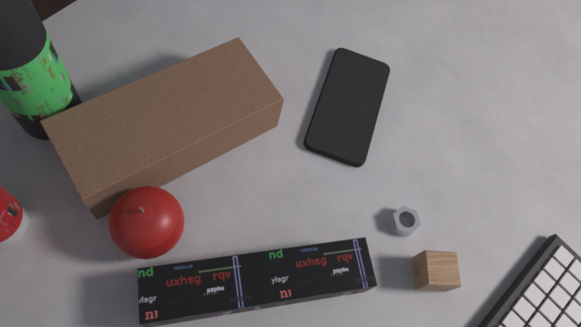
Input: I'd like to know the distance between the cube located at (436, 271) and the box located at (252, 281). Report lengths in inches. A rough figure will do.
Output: 7 inches
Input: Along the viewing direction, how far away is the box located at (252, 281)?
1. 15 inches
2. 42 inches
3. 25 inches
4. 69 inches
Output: 1. 15 inches
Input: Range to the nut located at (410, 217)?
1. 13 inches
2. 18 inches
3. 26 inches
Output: 2. 18 inches
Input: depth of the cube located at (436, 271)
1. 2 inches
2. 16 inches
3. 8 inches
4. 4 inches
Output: 2. 16 inches
